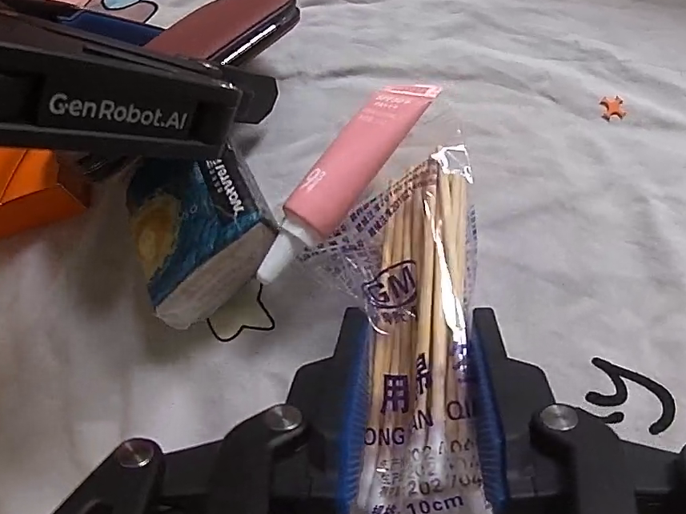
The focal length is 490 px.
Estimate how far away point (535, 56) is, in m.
0.198
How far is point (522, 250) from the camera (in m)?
0.159
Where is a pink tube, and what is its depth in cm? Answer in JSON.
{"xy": [373, 134], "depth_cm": 13.7}
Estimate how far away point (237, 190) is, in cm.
13.6
